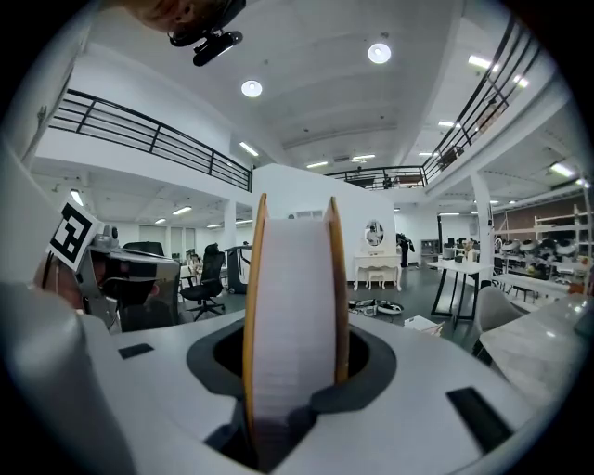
As far as I can tell, point (x=342, y=165) is 6.85 m from the camera.
The distance between the lens and point (x=232, y=309) is 2.04 m.
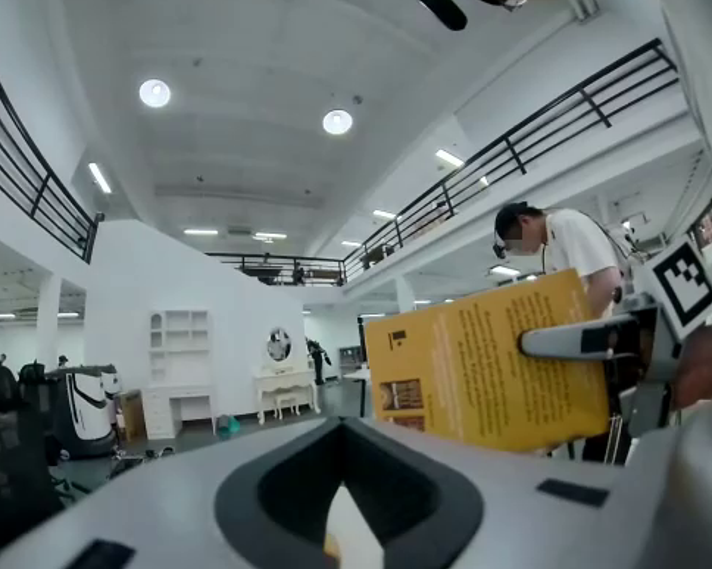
As far as I can tell, point (x=244, y=138) is 4.25 m from the camera.
The distance between the lens and point (x=387, y=159) is 4.59 m.
